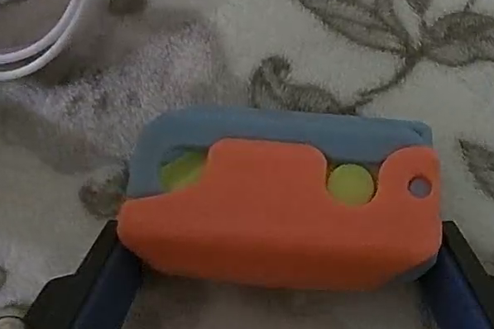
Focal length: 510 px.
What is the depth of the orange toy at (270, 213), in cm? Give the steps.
Real size ≈ 6.6 cm
Edge pixels: (122, 207), (439, 220)
Size in the image = √((439 - 122)² + (220 - 207)²) = 317 px
Distance = focal length · real size / size in the image = 510 · 6.6 / 317 = 10.6 cm
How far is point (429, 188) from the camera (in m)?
0.104
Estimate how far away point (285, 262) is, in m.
0.100
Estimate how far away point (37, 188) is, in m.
0.126
